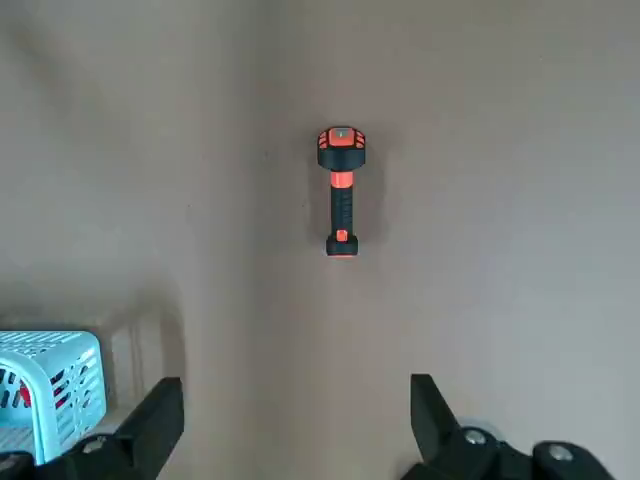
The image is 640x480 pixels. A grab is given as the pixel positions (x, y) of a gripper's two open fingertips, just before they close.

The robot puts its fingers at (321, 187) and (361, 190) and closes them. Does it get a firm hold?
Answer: Yes

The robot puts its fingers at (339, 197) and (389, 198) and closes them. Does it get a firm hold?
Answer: No

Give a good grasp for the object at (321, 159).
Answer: [[324, 189], [358, 191]]

